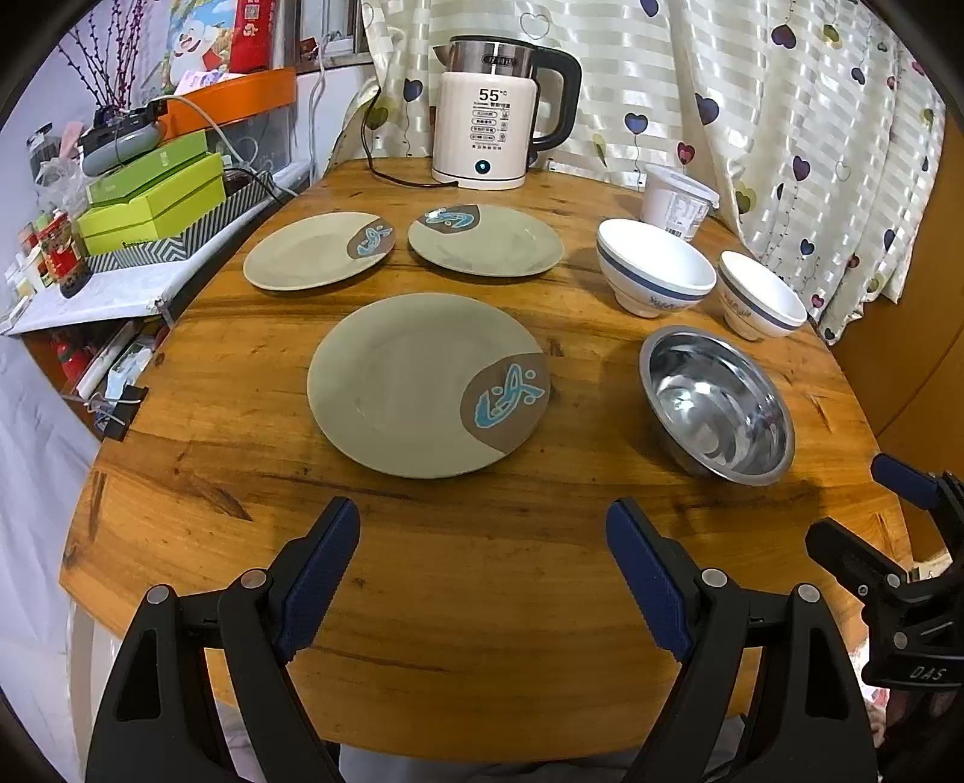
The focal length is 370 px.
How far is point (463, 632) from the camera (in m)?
0.146
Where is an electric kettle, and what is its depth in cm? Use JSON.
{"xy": [490, 88], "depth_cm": 34.8}
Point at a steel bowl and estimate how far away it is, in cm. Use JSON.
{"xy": [724, 417], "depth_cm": 23.4}
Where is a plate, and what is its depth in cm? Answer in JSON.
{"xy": [423, 384], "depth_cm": 22.8}
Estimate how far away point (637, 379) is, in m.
0.255
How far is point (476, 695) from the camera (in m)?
0.127
